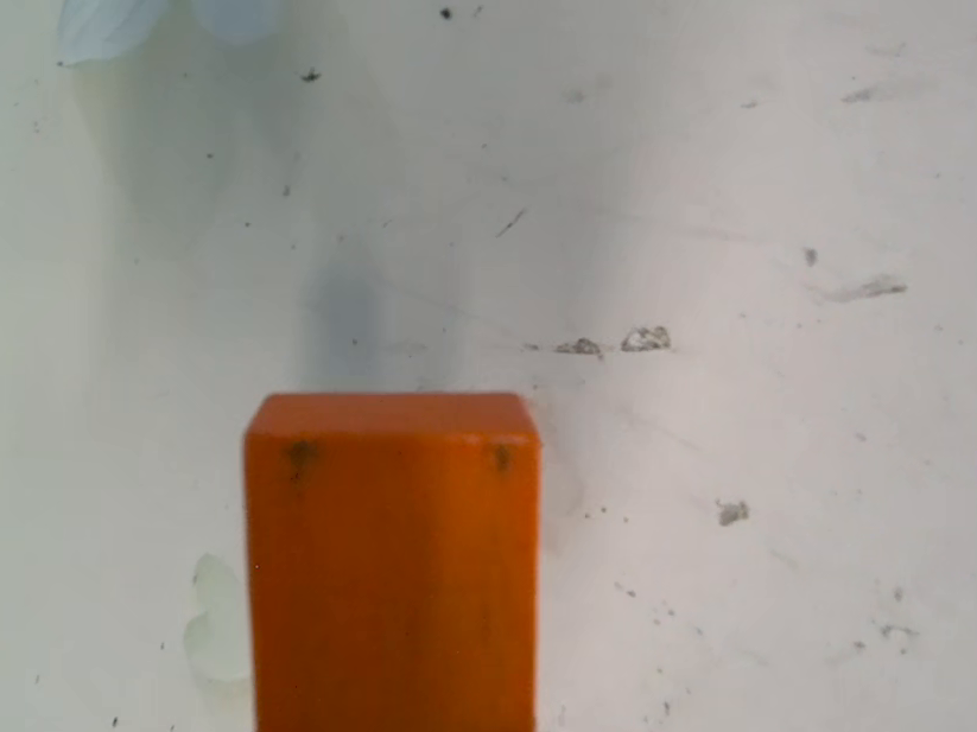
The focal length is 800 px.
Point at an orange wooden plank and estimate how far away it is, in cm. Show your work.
Location: (394, 484)
Edge pixels: (257, 698), (532, 698)
Apparent span = 532 - 257 = 275 px
True span ≈ 2.7 cm
Depth = focal length × true span / apparent span = 800 × 2.7 / 275 = 7.9 cm
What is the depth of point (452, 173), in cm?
16.5
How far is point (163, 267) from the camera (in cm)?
21.8
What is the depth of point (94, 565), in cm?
25.1
